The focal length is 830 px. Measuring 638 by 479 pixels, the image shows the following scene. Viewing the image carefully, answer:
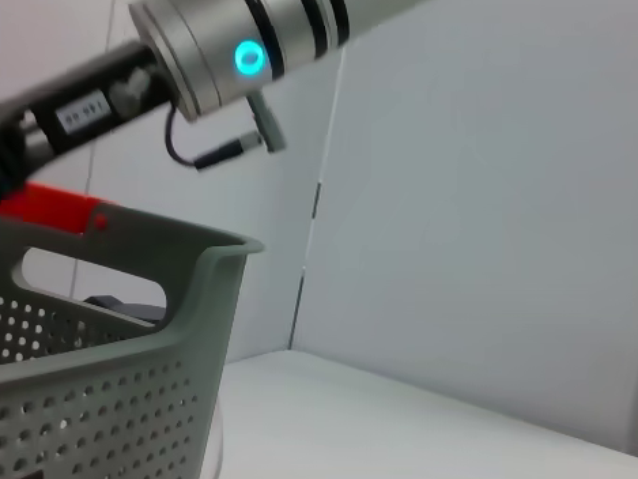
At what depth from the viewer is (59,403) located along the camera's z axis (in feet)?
0.98

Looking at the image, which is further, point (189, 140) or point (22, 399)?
point (189, 140)

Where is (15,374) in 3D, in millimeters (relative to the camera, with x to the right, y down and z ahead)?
(-97, 43, 266)

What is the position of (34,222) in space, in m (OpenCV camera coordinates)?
(-0.171, -0.010, 0.502)

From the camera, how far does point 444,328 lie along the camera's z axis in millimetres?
946

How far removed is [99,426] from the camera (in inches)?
12.74

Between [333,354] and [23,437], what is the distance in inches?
28.59

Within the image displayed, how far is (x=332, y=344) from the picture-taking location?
100.2 centimetres

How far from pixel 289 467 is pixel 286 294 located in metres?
0.36

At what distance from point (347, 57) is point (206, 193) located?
0.29 m

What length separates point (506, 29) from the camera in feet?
2.98

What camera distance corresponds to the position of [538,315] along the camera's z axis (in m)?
0.90

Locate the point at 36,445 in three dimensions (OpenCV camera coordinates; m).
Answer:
(-0.099, 0.072, 0.292)

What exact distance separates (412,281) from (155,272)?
537 millimetres

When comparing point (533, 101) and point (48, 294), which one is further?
point (533, 101)

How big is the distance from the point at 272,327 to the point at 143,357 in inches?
25.29

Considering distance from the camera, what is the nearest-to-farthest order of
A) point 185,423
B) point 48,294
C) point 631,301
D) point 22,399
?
point 22,399 → point 185,423 → point 48,294 → point 631,301

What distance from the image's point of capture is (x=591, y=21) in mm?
873

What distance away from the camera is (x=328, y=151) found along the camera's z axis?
1.00m

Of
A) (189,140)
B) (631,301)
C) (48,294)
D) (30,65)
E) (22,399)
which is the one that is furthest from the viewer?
(631,301)

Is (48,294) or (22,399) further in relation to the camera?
(48,294)

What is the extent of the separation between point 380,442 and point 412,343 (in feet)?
0.76

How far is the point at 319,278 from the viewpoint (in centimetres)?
100.7
